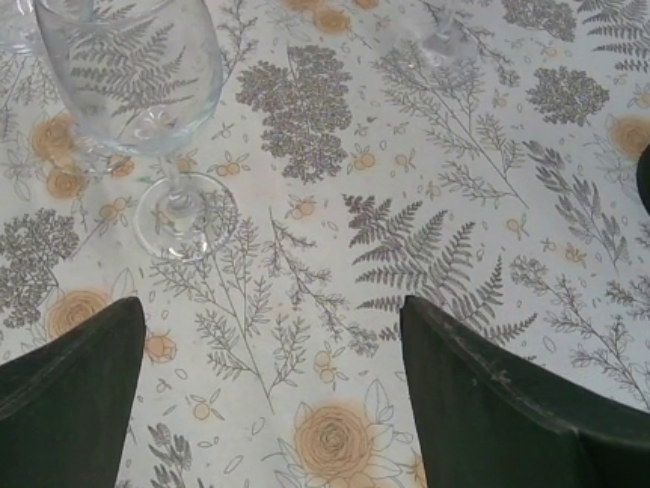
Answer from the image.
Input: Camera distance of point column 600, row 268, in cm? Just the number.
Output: 39.9
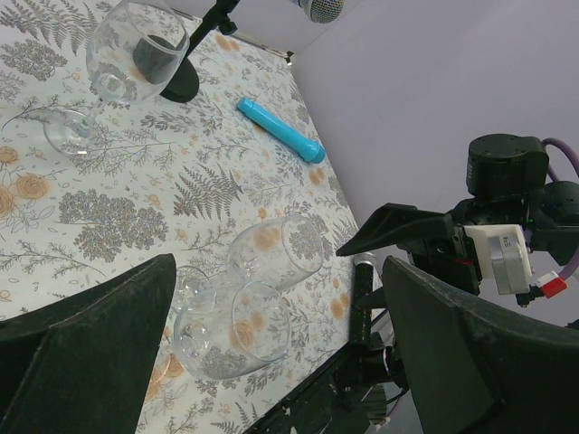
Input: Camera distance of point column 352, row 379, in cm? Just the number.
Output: 63.5
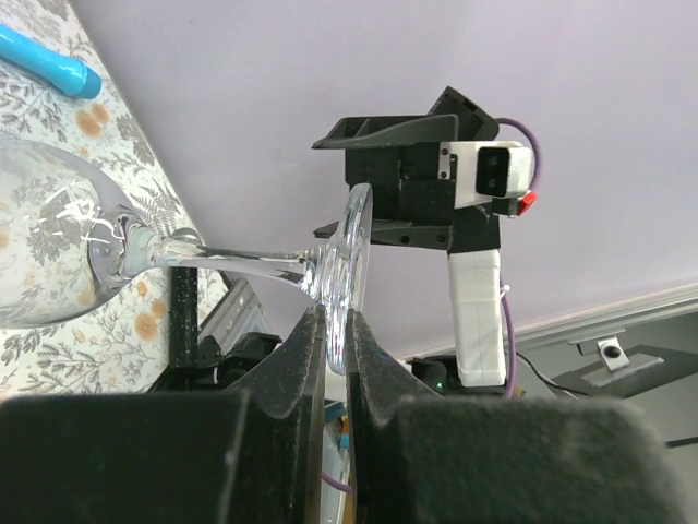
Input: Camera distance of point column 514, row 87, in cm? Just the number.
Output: 64.4
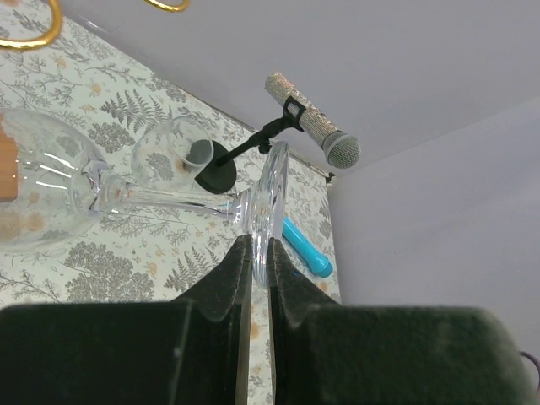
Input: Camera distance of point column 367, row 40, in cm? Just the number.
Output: 62.7
